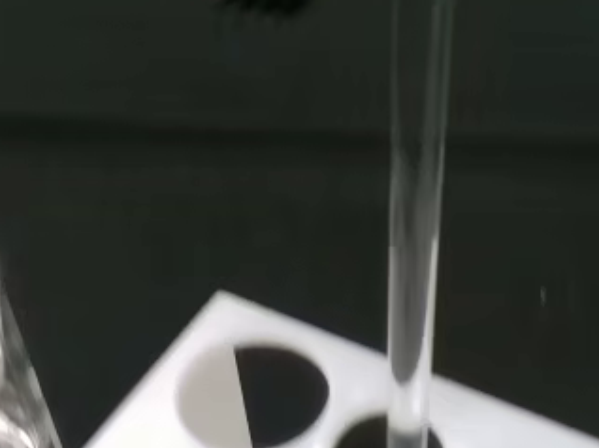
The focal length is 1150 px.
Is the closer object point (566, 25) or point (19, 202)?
point (19, 202)

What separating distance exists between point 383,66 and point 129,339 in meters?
0.17

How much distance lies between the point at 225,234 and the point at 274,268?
0.03 metres

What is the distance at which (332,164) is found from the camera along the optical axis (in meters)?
0.42

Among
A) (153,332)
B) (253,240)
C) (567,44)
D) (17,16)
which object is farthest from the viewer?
(17,16)

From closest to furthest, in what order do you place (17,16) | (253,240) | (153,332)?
1. (153,332)
2. (253,240)
3. (17,16)

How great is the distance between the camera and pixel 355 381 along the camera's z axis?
23.3 centimetres

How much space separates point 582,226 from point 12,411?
0.21 meters

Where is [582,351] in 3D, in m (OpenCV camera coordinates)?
(0.085, 0.038, 0.349)

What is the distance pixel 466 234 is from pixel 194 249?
0.305 feet

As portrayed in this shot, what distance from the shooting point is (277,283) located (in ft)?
1.25

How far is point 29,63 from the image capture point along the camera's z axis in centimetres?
49.1

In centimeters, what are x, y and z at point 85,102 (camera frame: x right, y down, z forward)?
(-8.7, -5.0, 46.6)

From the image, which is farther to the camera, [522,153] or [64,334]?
[522,153]

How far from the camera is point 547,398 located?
33.7 cm

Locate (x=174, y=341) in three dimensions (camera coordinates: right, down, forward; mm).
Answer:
(-40, 38, 365)

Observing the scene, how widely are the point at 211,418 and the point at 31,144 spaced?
0.23 metres

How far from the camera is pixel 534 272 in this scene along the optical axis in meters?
0.38

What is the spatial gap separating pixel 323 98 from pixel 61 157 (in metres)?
0.10

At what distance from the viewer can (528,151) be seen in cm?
42.0

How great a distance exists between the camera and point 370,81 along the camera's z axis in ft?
1.51

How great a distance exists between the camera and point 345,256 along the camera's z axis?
38.7 cm

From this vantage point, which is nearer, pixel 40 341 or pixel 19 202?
pixel 40 341
